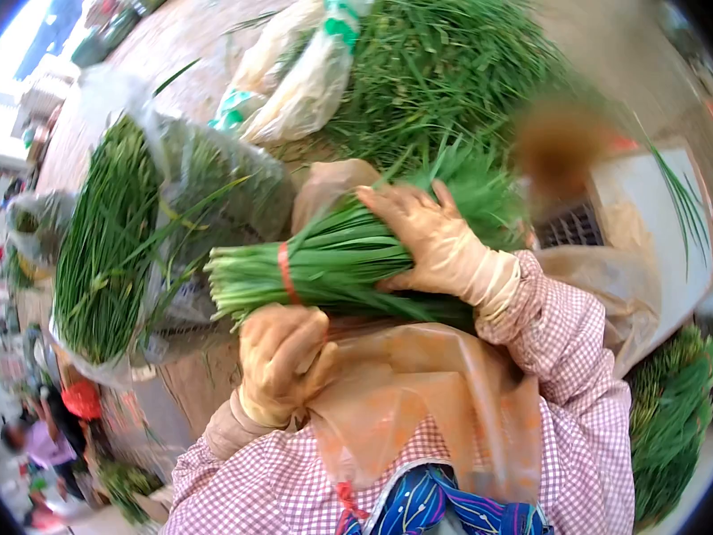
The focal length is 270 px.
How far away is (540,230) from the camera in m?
0.585

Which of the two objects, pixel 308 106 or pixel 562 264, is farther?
pixel 308 106

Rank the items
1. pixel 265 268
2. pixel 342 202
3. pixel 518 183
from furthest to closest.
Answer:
1. pixel 518 183
2. pixel 342 202
3. pixel 265 268

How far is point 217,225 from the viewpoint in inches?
18.04

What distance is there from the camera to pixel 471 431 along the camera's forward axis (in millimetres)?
182

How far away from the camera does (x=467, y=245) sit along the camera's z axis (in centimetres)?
25.3

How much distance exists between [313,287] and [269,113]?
634mm

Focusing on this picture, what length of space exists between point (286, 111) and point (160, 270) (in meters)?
0.511

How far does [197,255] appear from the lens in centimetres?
41.9

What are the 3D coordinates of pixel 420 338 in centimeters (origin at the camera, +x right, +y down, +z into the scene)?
(6.3, 7.0, 25.9)

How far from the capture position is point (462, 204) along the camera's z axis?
303 mm

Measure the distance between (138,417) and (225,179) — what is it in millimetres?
1420

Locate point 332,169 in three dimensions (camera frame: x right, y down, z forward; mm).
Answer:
(-32, -132, 351)

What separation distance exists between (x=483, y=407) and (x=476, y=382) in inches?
0.93

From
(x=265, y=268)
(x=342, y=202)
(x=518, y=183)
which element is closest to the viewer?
(x=265, y=268)

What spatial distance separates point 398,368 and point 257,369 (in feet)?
0.491

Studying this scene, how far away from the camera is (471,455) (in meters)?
0.165

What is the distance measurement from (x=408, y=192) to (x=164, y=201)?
0.351m

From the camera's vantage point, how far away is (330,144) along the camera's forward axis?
0.737 metres

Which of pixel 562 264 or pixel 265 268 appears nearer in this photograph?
pixel 265 268

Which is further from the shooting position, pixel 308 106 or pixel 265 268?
pixel 308 106

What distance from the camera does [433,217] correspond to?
0.881ft

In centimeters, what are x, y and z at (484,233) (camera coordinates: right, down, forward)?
(16.0, -4.3, 31.4)
